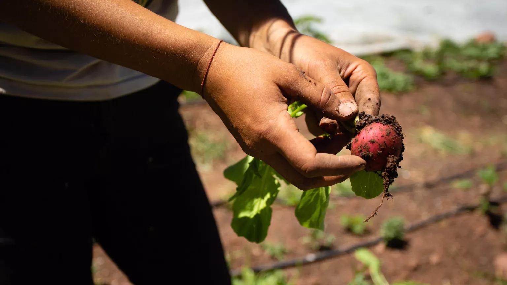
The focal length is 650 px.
(1) Teleop here, how wide is the red radish at x=379, y=148 so I can set the jaws? Roughly is fine. Reply in plain English.
Solution: The red radish at x=379, y=148 is roughly 4 centimetres across.
(2) How long is the red radish at x=379, y=148 please? Roughly is fine. Reply in plain English.
Solution: From one end to the other, the red radish at x=379, y=148 is roughly 8 centimetres.
(3) gripper aperture needed for the green radish leaf at x=255, y=202? Roughly is fine. Reply in plain English.
Solution: To grasp the green radish leaf at x=255, y=202, the gripper must open about 4 centimetres.
(4) Estimate depth: the red radish at x=379, y=148. Roughly is fine. Reply in plain English.
Solution: The distance between the lens and the red radish at x=379, y=148 is 55 centimetres.
